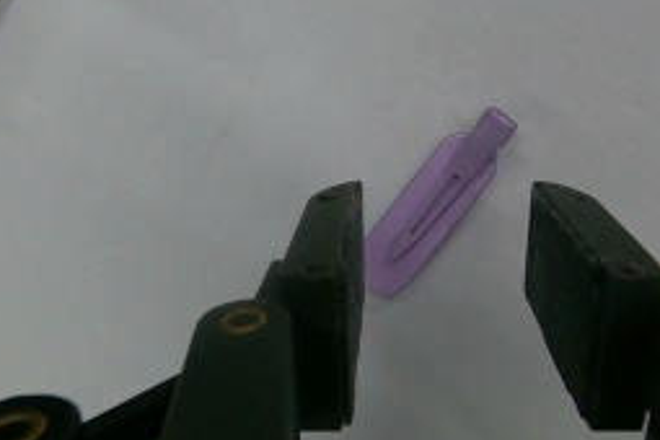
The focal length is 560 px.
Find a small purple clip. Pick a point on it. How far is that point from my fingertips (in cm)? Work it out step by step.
Where the fingertips would meet: pixel (447, 231), depth: about 11.2 cm
Small purple clip: pixel (436, 200), depth: about 13.8 cm
Forward = object depth - fingertip depth = 13.8 - 11.2 = 2.6 cm
Right of the fingertips: about -0.1 cm
Down from the fingertips: about -0.6 cm
Total distance = sqrt(forward^2 + right^2 + down^2) = sqrt(2.6^2 + (-0.1)^2 + (-0.6)^2) = 2.7 cm
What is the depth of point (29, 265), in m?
0.153
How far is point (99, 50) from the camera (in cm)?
15.1
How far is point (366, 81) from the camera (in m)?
0.143
